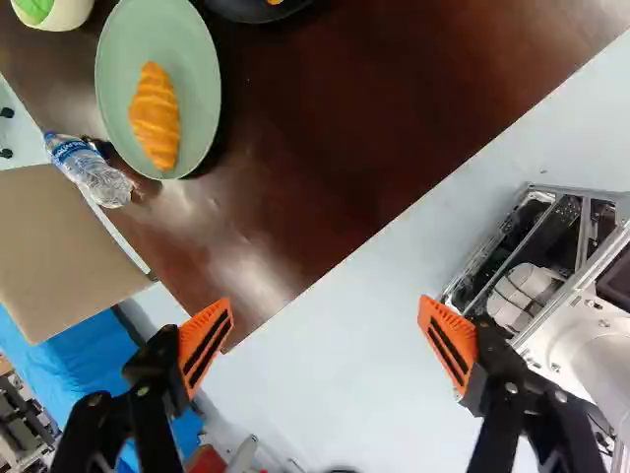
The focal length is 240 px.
So which is further, the spot at pixel (238, 171) or the spot at pixel (567, 417)?
the spot at pixel (238, 171)
What's the distance between the green plate @ (204, 83) and the spot at pixel (238, 171), in cm?
12.3 cm
Judging from the image, how far is the spot at pixel (494, 235) from the spot at pixel (272, 12), in cm?
93.6 cm
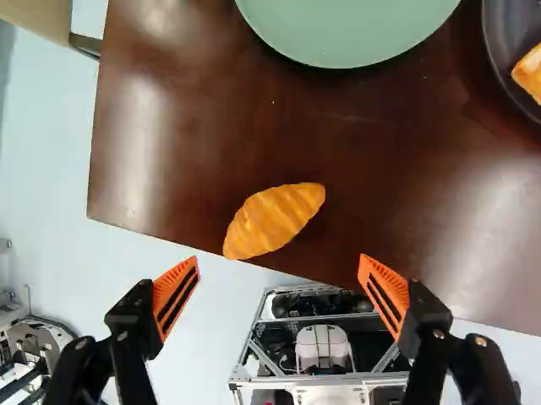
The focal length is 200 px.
So which is further, the pale green plate @ (346, 35) or the spot at pixel (302, 385)?
the spot at pixel (302, 385)
What's the distance between the golden croissant @ (275, 221) and the pale green plate @ (346, 35), in cm?
21.8 cm
Judging from the image, how far is the spot at pixel (482, 126) from the spot at pixel (302, 385), in cm?
63.8 cm
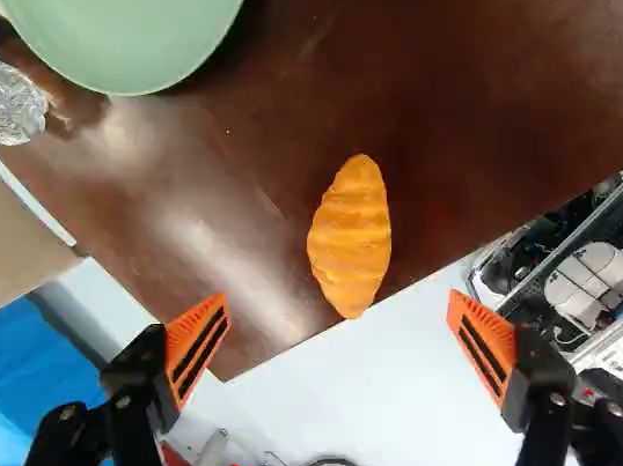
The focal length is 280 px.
So which is further, the table @ (442, 115) or the spot at pixel (241, 436)?
the spot at pixel (241, 436)
What's the distance between the croissant @ (349, 237) and the plate @ (130, 12), in cm?
24.3 cm
Judging from the image, how far is the spot at pixel (359, 398) from the table @ (442, 115), in cm?
148.9 cm
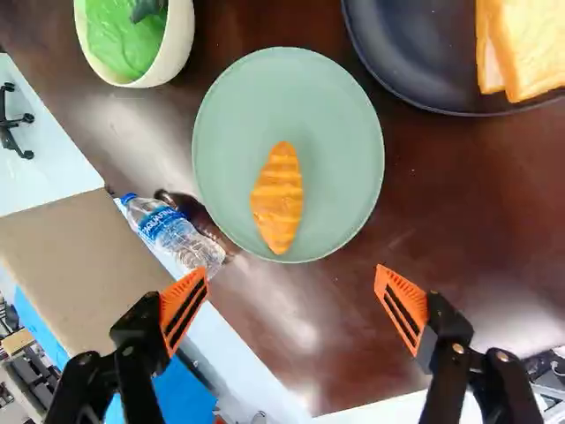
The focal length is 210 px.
So which is further, the dark plate @ (407, 80) or the spot at pixel (251, 165)?
the spot at pixel (251, 165)
What's the distance between the spot at pixel (251, 165) and the pale green plate @ (344, 158), in cm?
12.5 cm
Judging from the image, how far is the dark plate @ (407, 80) from the croissant @ (279, 197), in cm?
16.9 cm
